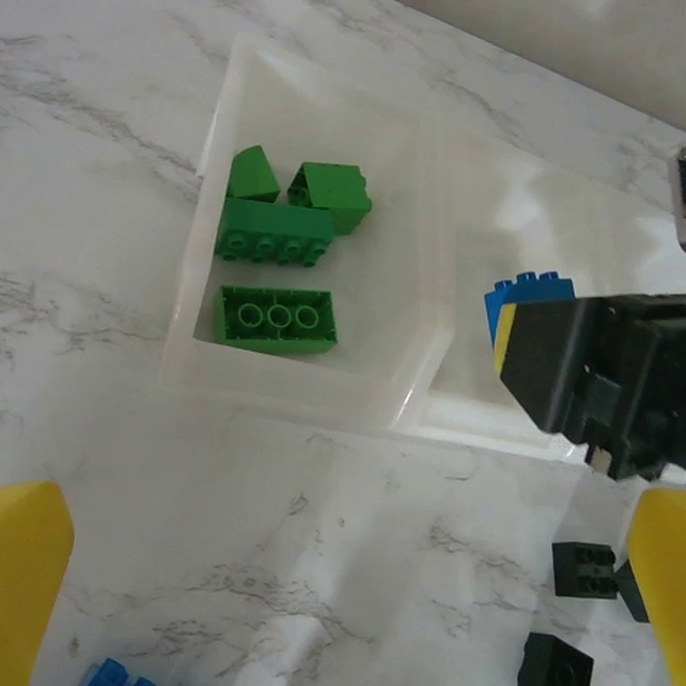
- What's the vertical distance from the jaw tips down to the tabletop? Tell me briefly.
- I'd estimate 19.9 cm.
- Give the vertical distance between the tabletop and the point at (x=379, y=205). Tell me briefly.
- Its height is 3.0 cm.
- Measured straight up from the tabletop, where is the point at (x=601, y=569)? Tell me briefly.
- It's 2.1 cm up.
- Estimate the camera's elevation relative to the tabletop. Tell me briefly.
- The camera is at 28.9 cm.
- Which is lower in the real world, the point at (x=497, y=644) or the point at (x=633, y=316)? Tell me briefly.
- It's the point at (x=497, y=644).
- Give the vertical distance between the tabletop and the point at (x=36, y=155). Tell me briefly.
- Its height is 0.0 cm.
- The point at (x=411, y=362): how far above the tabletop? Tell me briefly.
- Its height is 6.2 cm.
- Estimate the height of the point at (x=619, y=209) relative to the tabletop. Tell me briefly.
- It's 7.7 cm up.
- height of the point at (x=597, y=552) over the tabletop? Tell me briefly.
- It's 2.0 cm up.
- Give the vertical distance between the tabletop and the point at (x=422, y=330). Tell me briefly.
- Its height is 7.5 cm.
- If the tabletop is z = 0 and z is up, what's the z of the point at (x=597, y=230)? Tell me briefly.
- It's 8.0 cm up.
